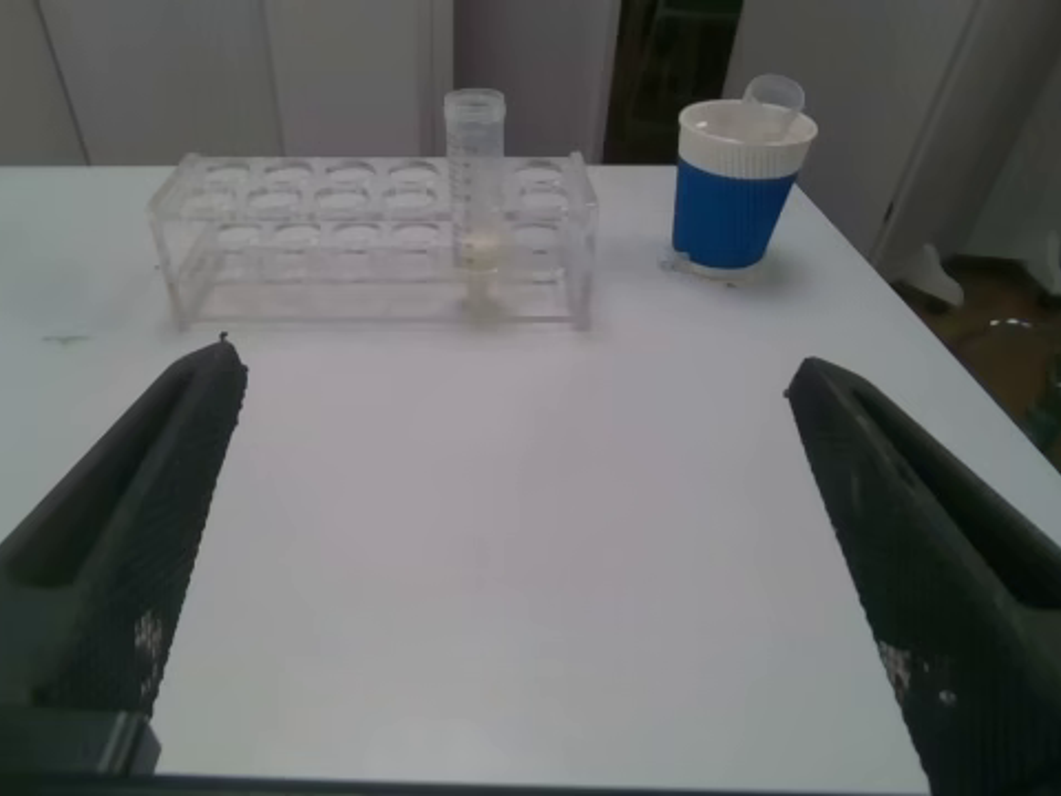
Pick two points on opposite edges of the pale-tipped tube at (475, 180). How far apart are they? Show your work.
Actual span ≈ 12.1 cm
Opposite edges: (475, 89), (475, 317)
Span in pixels = 317 - 89 = 228 px
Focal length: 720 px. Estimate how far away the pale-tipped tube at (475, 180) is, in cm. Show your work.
Depth = focal length * actual span / span in pixels = 720 * 12.1 / 228 = 38.2 cm
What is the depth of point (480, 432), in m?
0.345
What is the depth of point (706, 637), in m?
0.258
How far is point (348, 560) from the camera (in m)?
0.286
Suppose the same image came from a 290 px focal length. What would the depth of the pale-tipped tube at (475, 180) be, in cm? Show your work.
Depth = focal length * actual span / span in pixels = 290 * 12.1 / 228 = 15.4 cm
